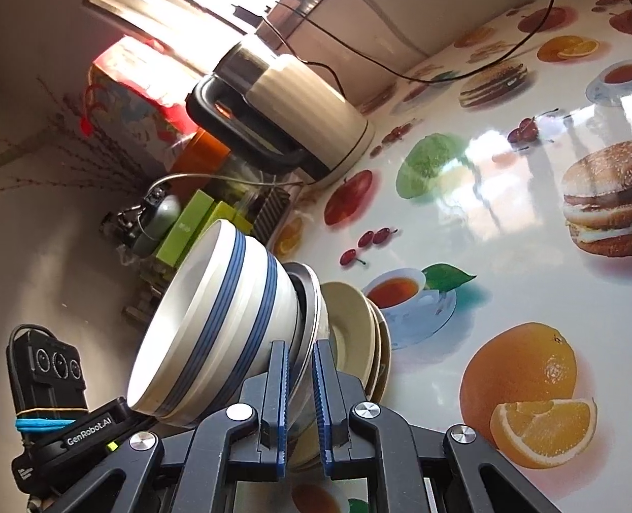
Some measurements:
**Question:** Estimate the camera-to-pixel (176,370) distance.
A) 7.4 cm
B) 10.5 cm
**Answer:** B

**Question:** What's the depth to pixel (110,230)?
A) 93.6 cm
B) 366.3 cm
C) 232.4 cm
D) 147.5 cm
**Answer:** A

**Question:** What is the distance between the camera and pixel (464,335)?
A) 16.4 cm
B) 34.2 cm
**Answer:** A

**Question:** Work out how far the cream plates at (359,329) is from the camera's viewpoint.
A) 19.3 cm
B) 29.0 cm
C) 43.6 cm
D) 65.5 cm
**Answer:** A

